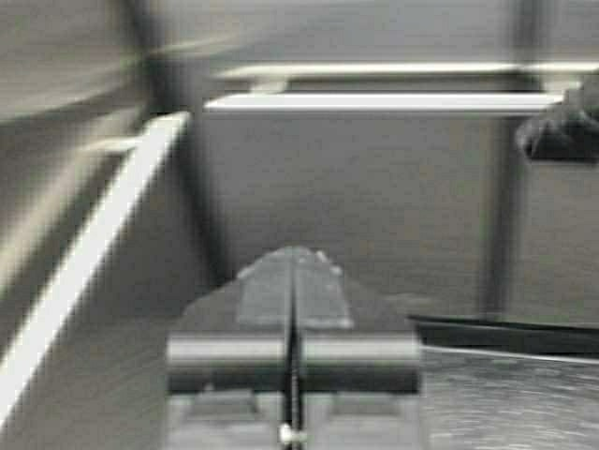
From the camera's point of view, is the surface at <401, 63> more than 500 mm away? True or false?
True
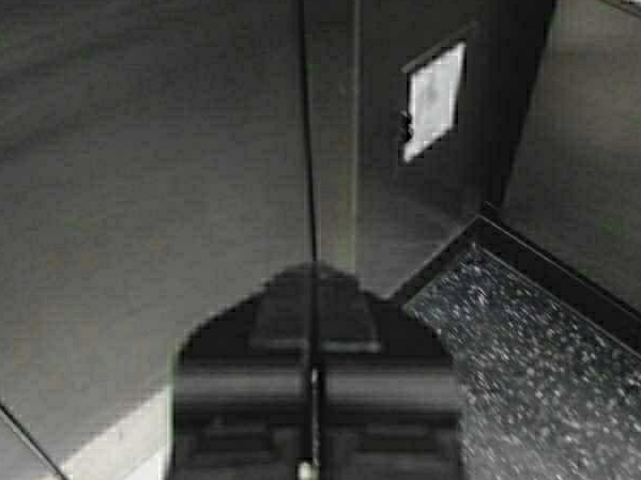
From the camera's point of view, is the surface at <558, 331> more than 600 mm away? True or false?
True
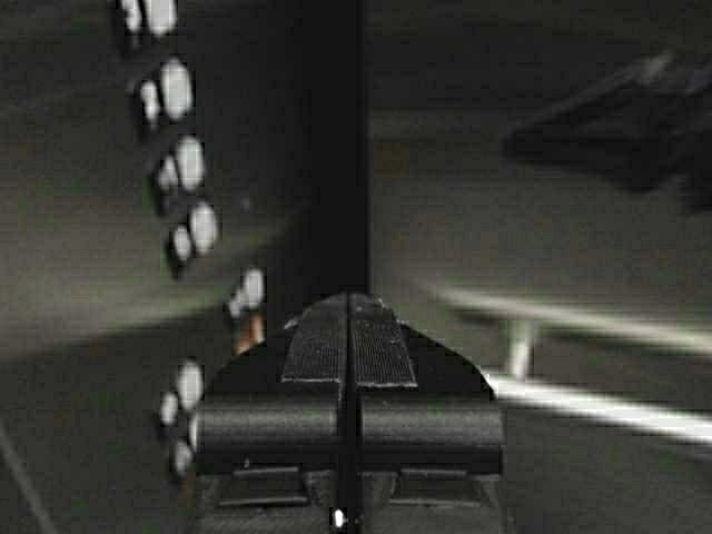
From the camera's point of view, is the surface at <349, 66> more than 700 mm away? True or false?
False
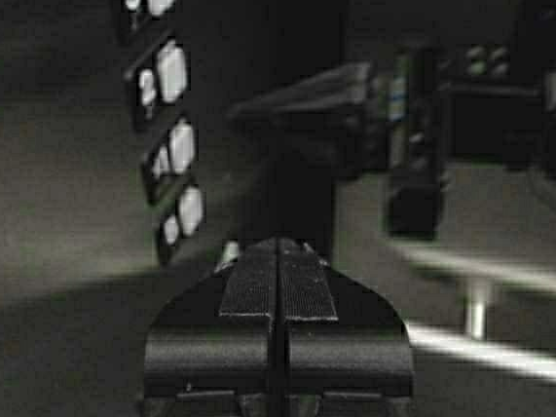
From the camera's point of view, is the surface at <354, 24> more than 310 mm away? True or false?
True
